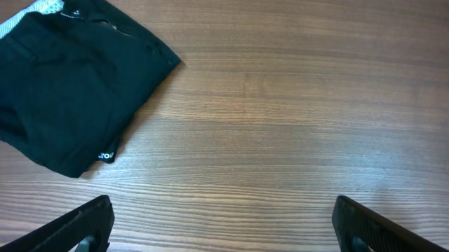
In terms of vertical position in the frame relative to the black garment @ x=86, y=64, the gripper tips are further down.
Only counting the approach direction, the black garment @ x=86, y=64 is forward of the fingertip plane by 11.6 inches.
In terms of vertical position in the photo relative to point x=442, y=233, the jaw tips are further up.
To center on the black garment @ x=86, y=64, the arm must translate left.
